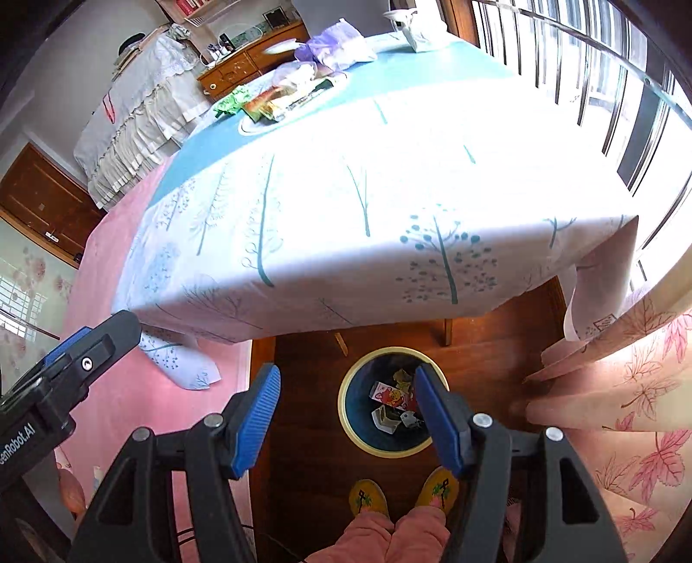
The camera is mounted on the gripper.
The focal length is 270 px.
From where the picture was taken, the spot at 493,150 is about 16.5 centimeters away.
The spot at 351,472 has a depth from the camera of 69.1 centimeters.
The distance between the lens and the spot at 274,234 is 20.6 centimeters.
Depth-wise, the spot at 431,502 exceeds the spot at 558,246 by 37.5 centimeters.
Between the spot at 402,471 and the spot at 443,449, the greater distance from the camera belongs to the spot at 402,471.
